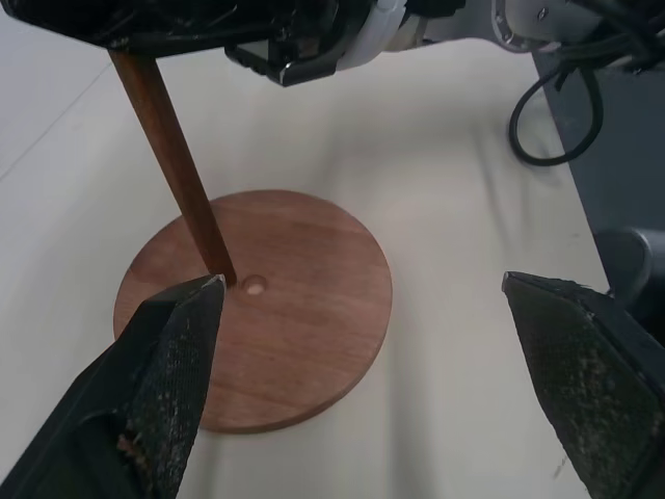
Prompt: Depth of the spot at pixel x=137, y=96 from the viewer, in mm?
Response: Close to 115 millimetres.

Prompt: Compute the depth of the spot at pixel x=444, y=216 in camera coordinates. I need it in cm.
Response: Maybe 25.7 centimetres.

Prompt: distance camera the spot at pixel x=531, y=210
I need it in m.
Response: 0.259 metres from the camera.

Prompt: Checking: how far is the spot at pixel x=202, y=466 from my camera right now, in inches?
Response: Estimated at 6.7 inches.

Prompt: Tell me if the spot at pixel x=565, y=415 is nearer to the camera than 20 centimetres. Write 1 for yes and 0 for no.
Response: 1

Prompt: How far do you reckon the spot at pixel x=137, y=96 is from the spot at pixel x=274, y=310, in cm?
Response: About 11.9 centimetres.

